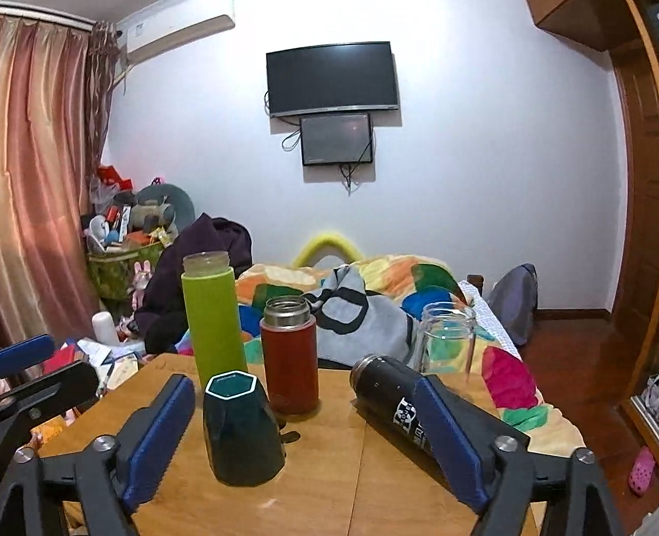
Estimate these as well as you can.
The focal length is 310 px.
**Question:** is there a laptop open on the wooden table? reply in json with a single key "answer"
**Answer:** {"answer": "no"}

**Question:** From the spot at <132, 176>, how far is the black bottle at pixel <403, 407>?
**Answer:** 2.40 m

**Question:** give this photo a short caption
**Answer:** gripper jaws by a table in a cluttered bedroom

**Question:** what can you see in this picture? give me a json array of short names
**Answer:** ["green bottle", "red bottle", "black bottle", "dark green faceted object", "clear glass jar", "wooden table", "bed with colorful bedding", "wall-mounted screen", "air conditioner", "curtain", "pink shoe", "gripper jaws with blue pads"]

